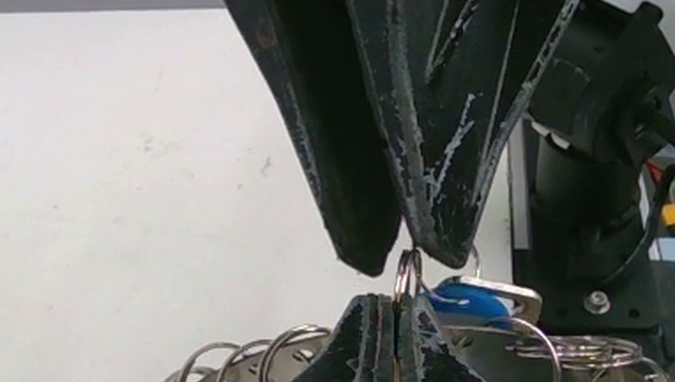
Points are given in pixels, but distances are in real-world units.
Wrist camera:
The segment joining pixel (278, 144) and pixel (232, 211) has a length of 0.068 meters.
A straight line from pixel (274, 170) to pixel (513, 38) would be 0.374 meters long.
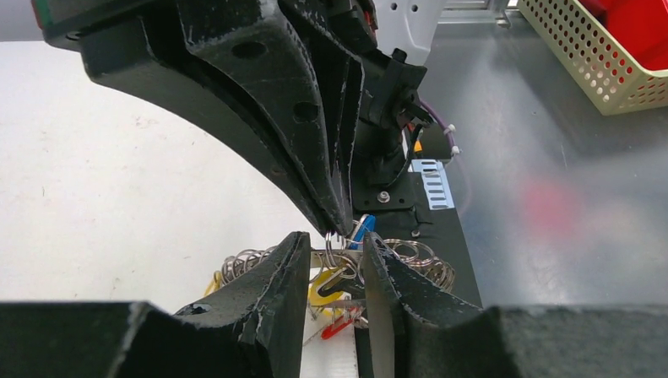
The segment joining pixel (102, 183) and pixel (268, 121) has a length of 0.390 meters.
A straight line from pixel (111, 121) to pixel (44, 90) would be 0.119 meters long.
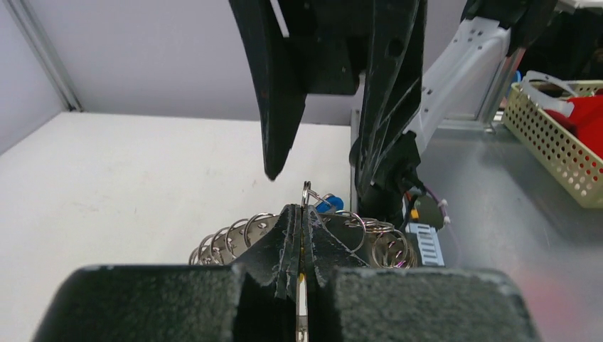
The segment joining pixel (589, 243) and pixel (227, 35) has a length of 0.726 meters.
A straight line from pixel (166, 123) to pixel (109, 91) would be 0.212 meters long.
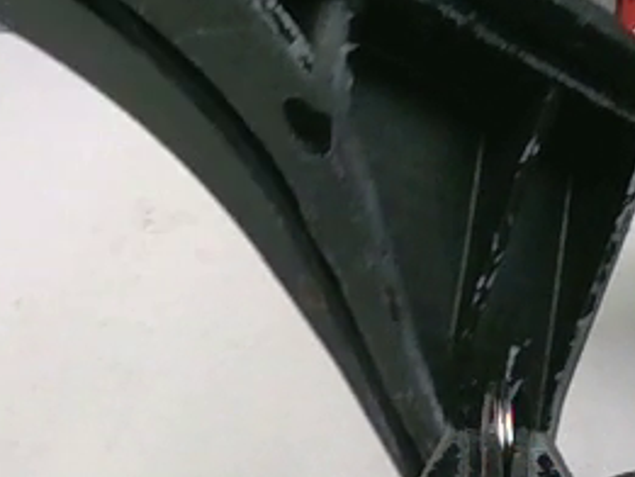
The segment joining pixel (604, 81) and pixel (42, 419) has a length of 0.370 meters.
A straight line from pixel (305, 125) to pixel (582, 212) would be 0.054 meters long.
